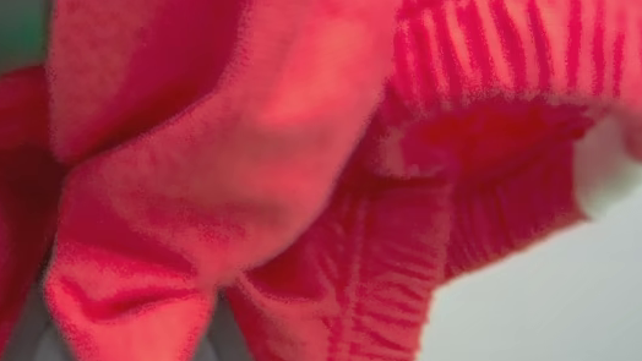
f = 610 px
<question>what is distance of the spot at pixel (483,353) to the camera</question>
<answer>Around 744 millimetres</answer>
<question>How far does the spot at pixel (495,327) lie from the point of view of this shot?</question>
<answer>Around 726 millimetres</answer>
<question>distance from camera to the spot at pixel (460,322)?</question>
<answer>Around 736 millimetres</answer>
